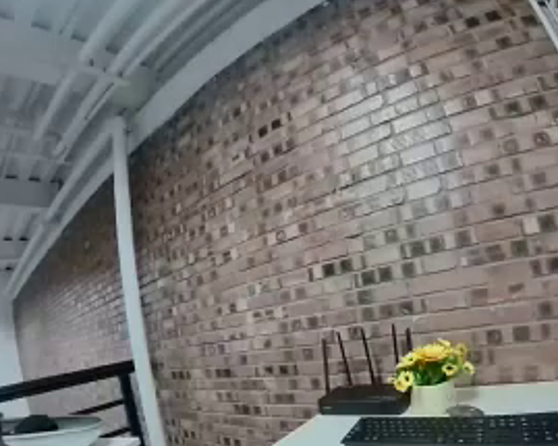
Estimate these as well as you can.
the surface at (146, 73) distance from viewpoint: 2.16 m.
camera distance the surface at (104, 198) minus the surface at (457, 144): 1.43 m.
camera depth of the surface at (305, 376): 1.10 m.
depth diff the surface at (206, 233) - the surface at (449, 202): 0.64 m.
the surface at (191, 92) z-depth: 1.81 m.
